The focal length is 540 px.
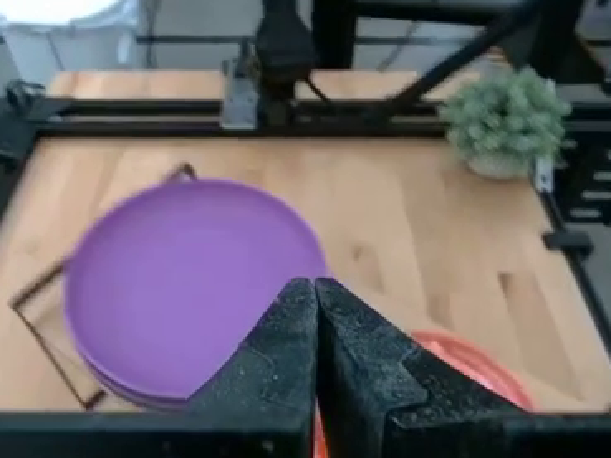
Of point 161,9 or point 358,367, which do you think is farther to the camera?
point 161,9

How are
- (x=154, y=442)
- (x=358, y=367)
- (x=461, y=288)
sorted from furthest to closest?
1. (x=461, y=288)
2. (x=358, y=367)
3. (x=154, y=442)

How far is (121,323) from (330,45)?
86.9cm

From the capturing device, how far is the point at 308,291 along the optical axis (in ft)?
0.325

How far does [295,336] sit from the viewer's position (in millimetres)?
78

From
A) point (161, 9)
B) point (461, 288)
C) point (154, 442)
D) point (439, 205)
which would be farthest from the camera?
point (161, 9)

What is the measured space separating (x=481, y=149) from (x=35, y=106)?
675mm

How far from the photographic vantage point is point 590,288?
663 millimetres

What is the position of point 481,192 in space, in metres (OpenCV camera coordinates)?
(0.243, -0.051, 0.765)

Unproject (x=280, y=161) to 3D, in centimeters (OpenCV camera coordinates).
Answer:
(-3.8, -10.1, 79.4)

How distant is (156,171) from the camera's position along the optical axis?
76.7 centimetres

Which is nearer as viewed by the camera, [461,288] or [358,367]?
[358,367]

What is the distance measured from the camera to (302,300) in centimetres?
9.4

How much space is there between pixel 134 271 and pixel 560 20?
0.633 meters

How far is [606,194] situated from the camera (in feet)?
3.056

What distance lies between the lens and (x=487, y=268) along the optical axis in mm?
675

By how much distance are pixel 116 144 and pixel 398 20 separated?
2.019 feet

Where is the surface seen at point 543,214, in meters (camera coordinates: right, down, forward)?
(0.319, -0.020, 0.743)

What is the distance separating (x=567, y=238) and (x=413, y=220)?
0.637 ft

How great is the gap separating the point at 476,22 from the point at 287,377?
110.9cm

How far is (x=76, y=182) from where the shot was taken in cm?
74.5

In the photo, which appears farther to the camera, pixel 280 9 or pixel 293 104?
pixel 293 104

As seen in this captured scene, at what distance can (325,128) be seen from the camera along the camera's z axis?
82.7cm
